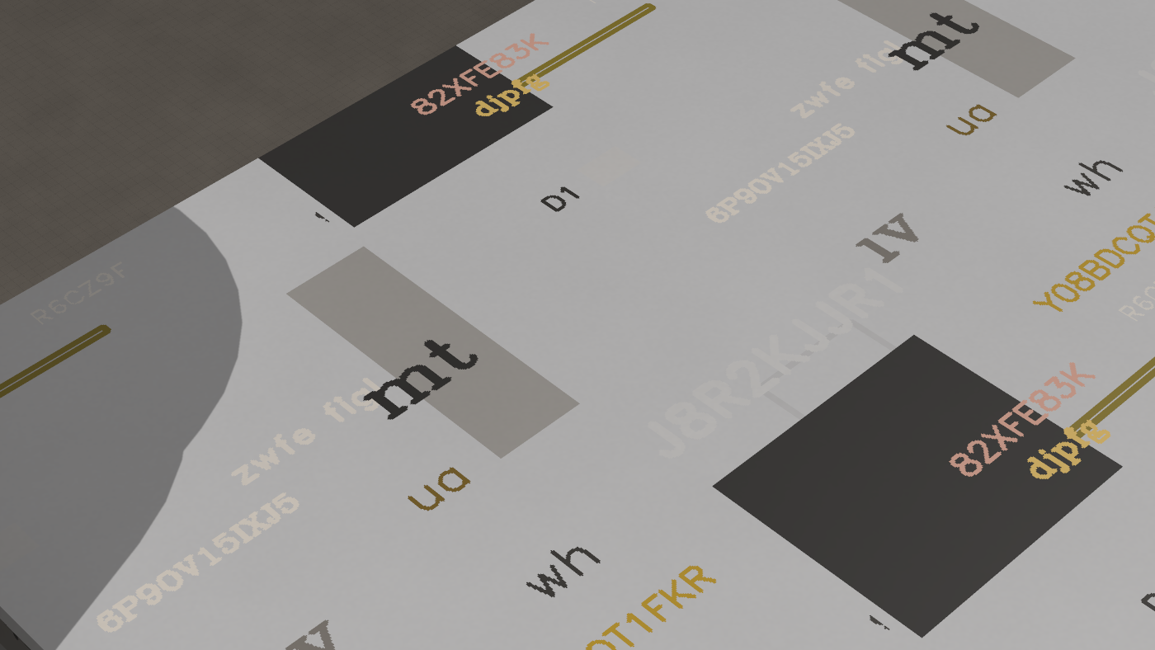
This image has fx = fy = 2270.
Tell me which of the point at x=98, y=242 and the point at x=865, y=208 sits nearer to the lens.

point at x=865, y=208

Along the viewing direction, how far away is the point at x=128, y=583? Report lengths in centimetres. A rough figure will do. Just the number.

27

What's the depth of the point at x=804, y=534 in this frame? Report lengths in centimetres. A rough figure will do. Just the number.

27

